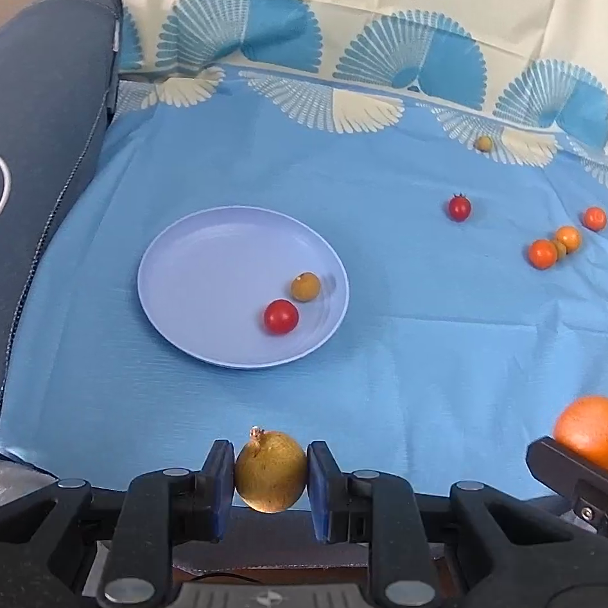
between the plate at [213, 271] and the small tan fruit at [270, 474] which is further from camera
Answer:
The plate.
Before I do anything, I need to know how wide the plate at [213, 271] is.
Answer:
0.189 meters.
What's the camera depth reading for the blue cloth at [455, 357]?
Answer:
0.427 meters.
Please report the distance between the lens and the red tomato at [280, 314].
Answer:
0.404 meters.
